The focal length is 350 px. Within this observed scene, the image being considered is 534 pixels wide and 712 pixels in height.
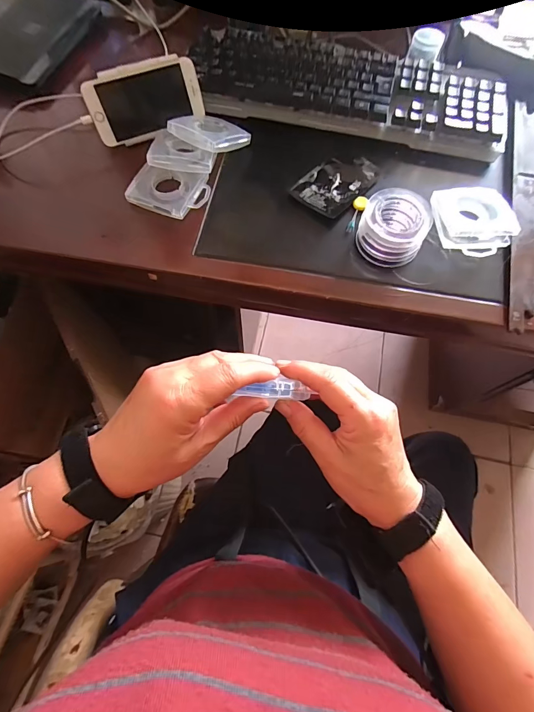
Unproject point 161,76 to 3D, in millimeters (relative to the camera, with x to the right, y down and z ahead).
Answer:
(-137, -362, 455)

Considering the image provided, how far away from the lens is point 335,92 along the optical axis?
455 mm

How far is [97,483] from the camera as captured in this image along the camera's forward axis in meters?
0.239

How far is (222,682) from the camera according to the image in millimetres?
183

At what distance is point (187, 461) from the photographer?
0.251 metres

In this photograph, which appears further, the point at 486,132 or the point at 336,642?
the point at 486,132

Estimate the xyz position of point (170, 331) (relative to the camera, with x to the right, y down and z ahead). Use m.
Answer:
(-0.266, -0.068, 0.974)

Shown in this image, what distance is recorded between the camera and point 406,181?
1.447ft

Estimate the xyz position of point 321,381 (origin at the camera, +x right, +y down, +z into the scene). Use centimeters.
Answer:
(4.1, 1.9, 26.3)

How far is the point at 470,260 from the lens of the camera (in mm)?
389

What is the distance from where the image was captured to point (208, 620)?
0.258 m

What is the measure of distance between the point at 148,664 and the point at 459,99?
627mm

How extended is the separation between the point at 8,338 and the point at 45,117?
1.138 feet

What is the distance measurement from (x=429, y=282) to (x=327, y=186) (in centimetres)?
16.9

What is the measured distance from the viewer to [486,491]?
40.67 inches

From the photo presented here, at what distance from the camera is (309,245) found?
0.406 meters

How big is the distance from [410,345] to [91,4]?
3.568 ft

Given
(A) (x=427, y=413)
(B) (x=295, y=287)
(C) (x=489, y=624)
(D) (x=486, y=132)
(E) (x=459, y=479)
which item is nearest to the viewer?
(C) (x=489, y=624)

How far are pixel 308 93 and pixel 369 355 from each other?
850mm

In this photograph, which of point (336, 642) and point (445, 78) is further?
point (445, 78)

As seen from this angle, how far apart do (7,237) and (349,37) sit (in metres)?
0.585

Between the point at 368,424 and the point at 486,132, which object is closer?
the point at 368,424

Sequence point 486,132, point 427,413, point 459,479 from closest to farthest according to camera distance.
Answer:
point 486,132, point 459,479, point 427,413
